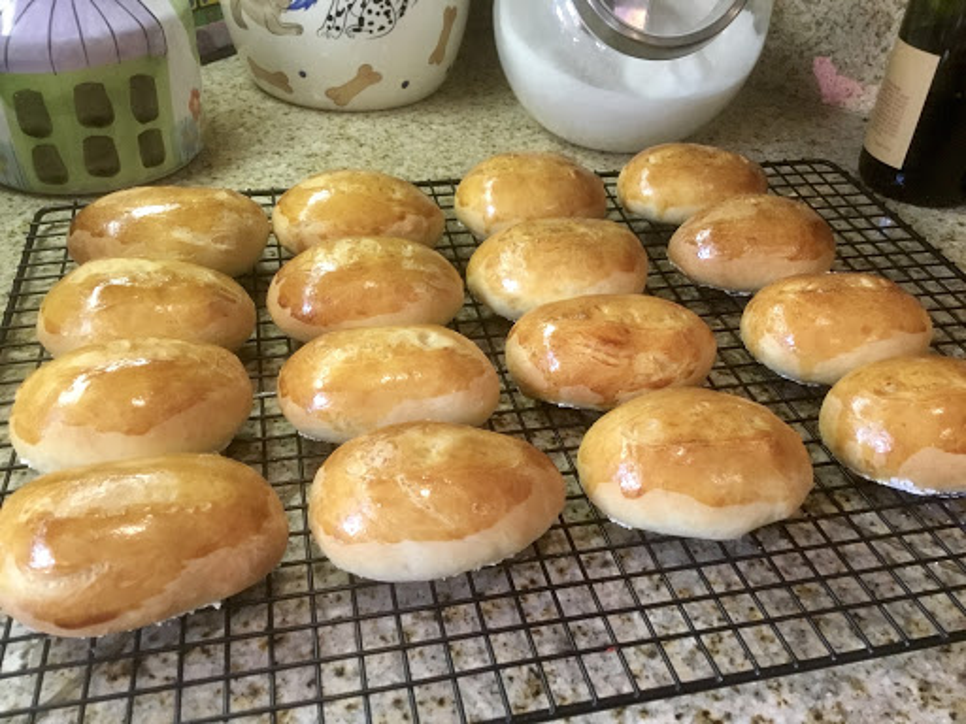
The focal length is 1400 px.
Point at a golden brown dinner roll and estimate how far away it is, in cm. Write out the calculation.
Position in the image: (431, 500)
Edge pixels: (310, 513), (563, 487)
Size in the image = sqrt((563 - 310)^2 + (513 - 487)^2) = 254 px
Physical size ≈ 9.7 cm
Depth = focal length * physical size / size in the image = 1400 * 9.7 / 254 = 53.5 cm
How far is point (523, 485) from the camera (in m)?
0.543
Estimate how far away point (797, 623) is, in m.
0.531
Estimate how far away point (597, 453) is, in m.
0.572
